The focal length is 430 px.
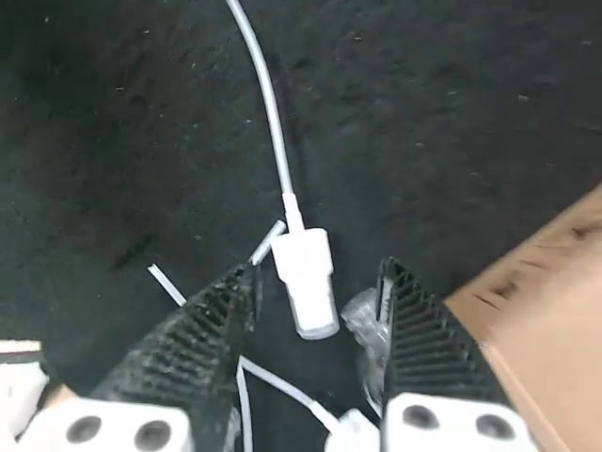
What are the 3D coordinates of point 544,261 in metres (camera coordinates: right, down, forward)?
(0.104, 0.017, 0.180)

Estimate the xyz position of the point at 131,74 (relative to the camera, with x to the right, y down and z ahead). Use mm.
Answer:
(-73, -65, 190)

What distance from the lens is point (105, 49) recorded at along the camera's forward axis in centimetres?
19.0

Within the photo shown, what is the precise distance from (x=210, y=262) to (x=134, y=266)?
1.35 inches

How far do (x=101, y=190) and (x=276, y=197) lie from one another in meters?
0.079

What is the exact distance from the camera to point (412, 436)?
74 millimetres

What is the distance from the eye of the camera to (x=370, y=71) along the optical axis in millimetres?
181

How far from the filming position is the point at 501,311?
0.587 ft

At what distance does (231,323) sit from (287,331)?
8.5 cm

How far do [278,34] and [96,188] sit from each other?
106 mm

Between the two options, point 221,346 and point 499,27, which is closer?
point 221,346

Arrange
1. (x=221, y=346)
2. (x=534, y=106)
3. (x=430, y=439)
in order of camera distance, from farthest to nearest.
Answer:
1. (x=534, y=106)
2. (x=221, y=346)
3. (x=430, y=439)

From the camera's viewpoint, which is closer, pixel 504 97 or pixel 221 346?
pixel 221 346

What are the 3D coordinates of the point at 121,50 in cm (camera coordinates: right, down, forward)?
(-7.7, -7.6, 19.0)

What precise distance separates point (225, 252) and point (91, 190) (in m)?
0.067

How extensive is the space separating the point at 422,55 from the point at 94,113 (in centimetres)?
14.5

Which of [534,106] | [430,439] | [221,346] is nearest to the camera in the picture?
[430,439]

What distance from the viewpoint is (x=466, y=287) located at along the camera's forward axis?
184 millimetres

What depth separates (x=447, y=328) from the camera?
10.3 cm

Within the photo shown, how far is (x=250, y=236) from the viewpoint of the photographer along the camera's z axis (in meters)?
0.189

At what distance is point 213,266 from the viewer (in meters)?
0.190

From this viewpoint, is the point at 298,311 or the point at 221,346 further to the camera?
the point at 298,311

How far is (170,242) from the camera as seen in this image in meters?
0.191
